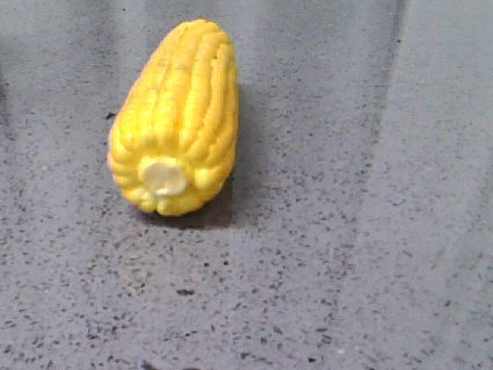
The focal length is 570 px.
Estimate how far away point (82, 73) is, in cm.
37.8
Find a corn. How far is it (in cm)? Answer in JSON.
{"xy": [176, 116], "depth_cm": 21.5}
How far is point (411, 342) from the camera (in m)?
0.18
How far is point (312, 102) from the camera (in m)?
0.34
